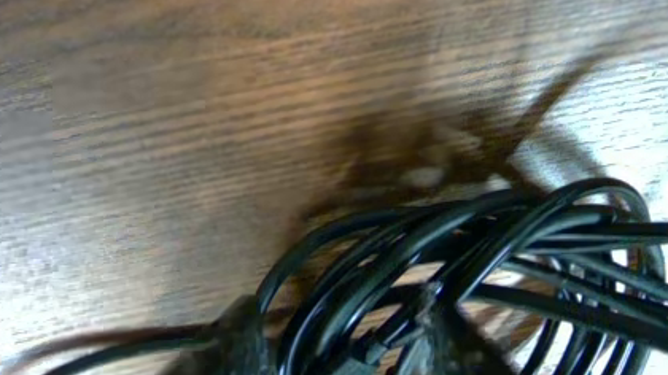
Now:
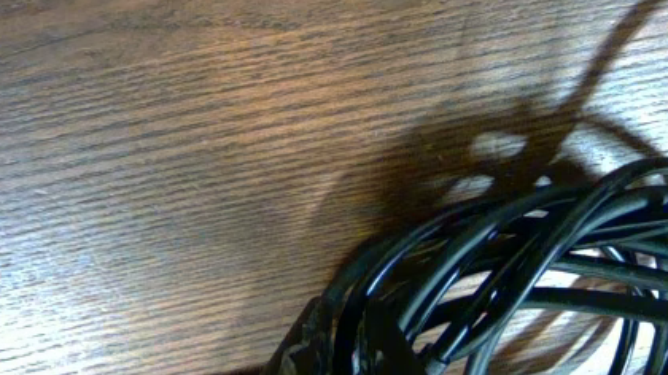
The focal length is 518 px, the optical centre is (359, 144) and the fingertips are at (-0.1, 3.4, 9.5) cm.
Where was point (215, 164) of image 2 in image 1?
[214, 161]
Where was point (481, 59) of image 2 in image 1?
[456, 64]
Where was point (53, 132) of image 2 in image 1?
[66, 133]
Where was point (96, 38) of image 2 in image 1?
[105, 48]
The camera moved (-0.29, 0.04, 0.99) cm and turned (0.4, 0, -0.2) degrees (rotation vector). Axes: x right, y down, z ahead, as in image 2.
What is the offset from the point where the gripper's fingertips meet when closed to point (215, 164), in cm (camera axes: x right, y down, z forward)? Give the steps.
Match in image 1: (214, 161)
Lens distortion: small
Corrected for the turn = (214, 161) rotated by (-0.4, 0, 0.2) degrees = (214, 164)
Shift in x = 214 - 215 = -1 px, too small to triangulate
Depth: about 10.2 cm
Right of the camera = (x - centre x) * depth / focal length = (215 - 359) * 10.2 / 518 = -2.8 cm
Down from the camera = (y - centre y) * depth / focal length = (164 - 144) * 10.2 / 518 = 0.4 cm
Offset = (right, down, depth) - fingertips = (-2.8, 0.4, 10.2) - (-0.1, 3.4, 9.5) = (-2.7, -3.0, 0.7) cm
Is that point where the fingertips would close? no
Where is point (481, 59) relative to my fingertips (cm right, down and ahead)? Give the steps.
Match in image 1: (456, 64)
Lens distortion: small
Corrected for the turn = (456, 64) rotated by (-0.4, 0, 0.2) degrees = (456, 68)
Shift in x = 456 - 481 = -25 px
Pixels from centre = 456 - 359 = 97 px
Depth = (focal length * move right - pixels from centre * move ahead) / shift = (518 * (-0.29) - 97 * 0.99) / (-25) = (-150.22 - 96.03) / (-25) = -246.25 / (-25) = 9.8 cm
Right of the camera = (x - centre x) * depth / focal length = (481 - 359) * 9.8 / 518 = 2.3 cm
Down from the camera = (y - centre y) * depth / focal length = (59 - 144) * 9.8 / 518 = -1.6 cm
Offset = (right, down, depth) - fingertips = (2.3, -1.6, 9.8) - (-0.1, 3.4, 9.5) = (2.4, -5.0, 0.3) cm
Is that point where the fingertips would close? no
